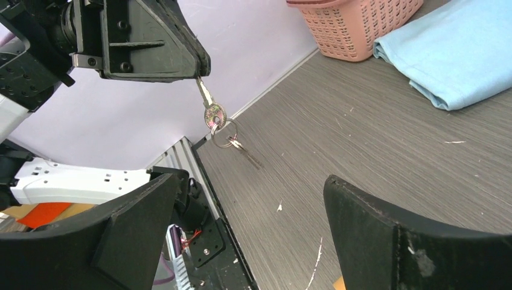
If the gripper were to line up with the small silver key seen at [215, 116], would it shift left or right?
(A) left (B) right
A
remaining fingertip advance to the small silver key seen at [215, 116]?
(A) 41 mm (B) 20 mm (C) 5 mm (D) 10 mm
A
